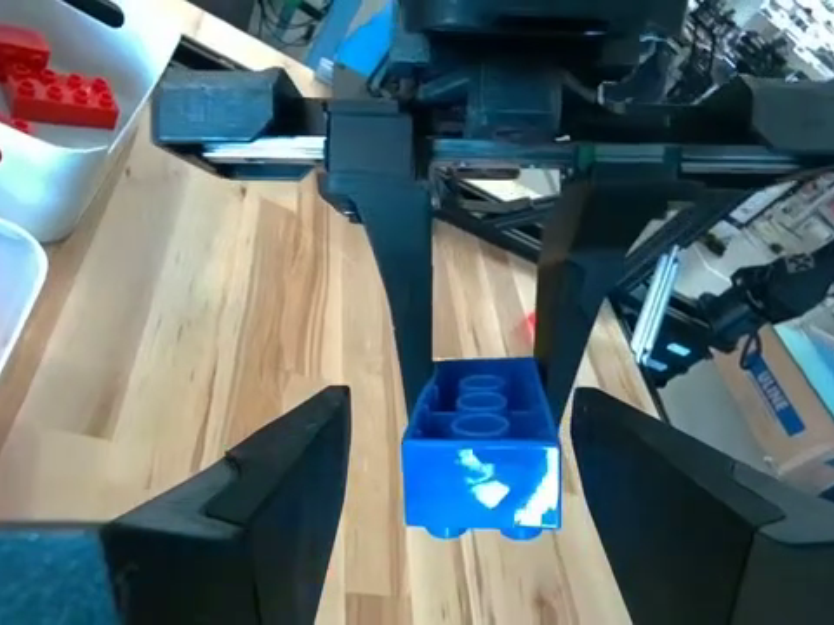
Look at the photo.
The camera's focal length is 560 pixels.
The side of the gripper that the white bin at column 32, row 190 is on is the left.
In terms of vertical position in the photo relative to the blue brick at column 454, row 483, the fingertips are further up.
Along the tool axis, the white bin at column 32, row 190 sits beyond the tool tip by 20.7cm.
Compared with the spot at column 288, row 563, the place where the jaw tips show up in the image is higher.
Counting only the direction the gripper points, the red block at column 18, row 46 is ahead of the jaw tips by 31.6cm.
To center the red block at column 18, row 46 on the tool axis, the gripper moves 28.2cm left and 10.0cm up.
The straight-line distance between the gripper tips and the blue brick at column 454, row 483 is 1.9cm.
